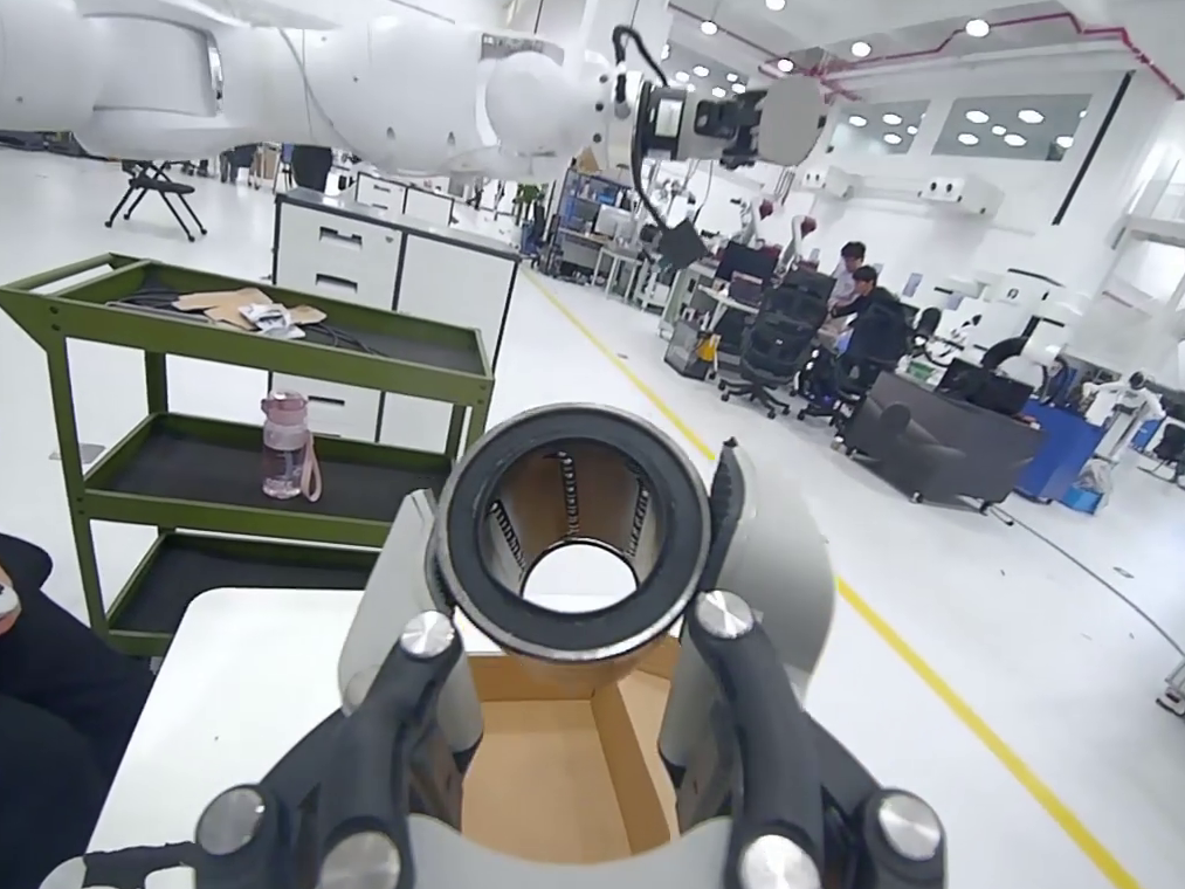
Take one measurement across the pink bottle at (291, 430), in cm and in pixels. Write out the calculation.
True span ≈ 21.1 cm
Edge pixels: (291, 392), (291, 497)
Apparent span = 497 - 392 = 105 px
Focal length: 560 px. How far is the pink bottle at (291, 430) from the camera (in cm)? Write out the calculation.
Depth = focal length * true span / apparent span = 560 * 21.1 / 105 = 112.5 cm
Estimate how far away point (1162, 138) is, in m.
4.337
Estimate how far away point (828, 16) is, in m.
5.283
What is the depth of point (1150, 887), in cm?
123.3
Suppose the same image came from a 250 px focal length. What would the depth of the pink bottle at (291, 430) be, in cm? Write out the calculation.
Depth = focal length * true span / apparent span = 250 * 21.1 / 105 = 50.2 cm
